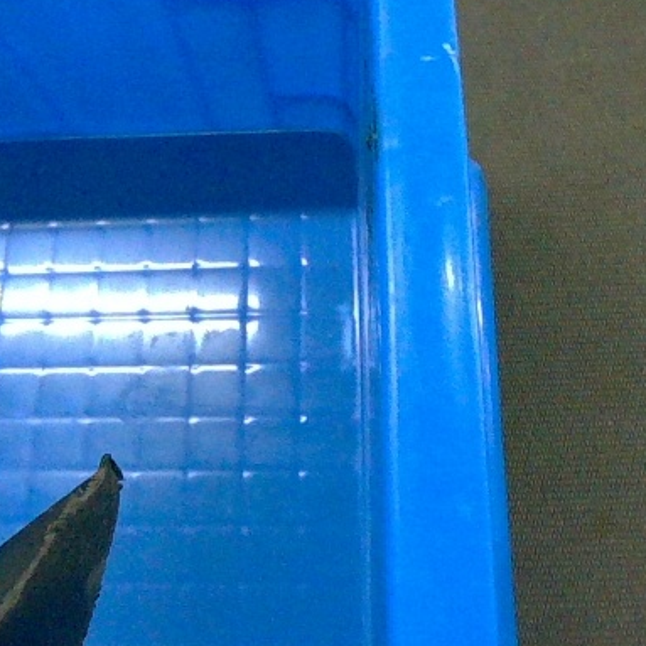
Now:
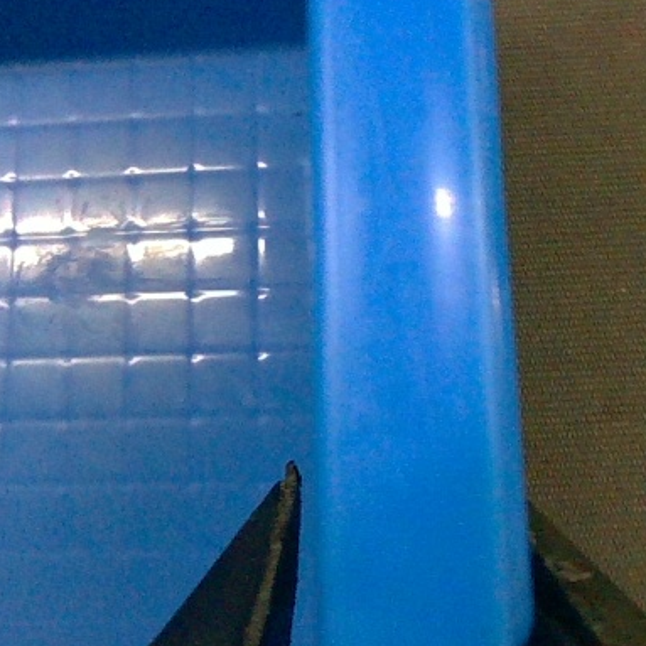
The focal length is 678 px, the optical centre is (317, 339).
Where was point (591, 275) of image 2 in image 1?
[581, 409]
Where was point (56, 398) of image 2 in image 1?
hidden
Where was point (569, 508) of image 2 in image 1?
[565, 616]
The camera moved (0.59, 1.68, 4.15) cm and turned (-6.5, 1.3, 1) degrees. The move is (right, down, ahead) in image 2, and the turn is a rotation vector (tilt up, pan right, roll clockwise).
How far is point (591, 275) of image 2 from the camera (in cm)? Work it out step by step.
Match in image 1: (581, 409)
Lens distortion: small
Corrected for the turn = (581, 409) rotated by (6.5, -1.3, -1) degrees = (563, 327)
Parallax in y = 327 - 275 = 52 px
Pixels from centre = 327 - 339 = -12 px
Depth = (focal length * move down - pixels from centre * move ahead) / parallax = (678 * 1.68 - (-12) * 4.15) / 52 = (1139.04 - (-49.8)) / 52 = 1188.84 / 52 = 22.9 cm
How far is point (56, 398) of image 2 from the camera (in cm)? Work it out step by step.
Match in image 1: hidden, so can't triangulate
Depth: about 21.7 cm
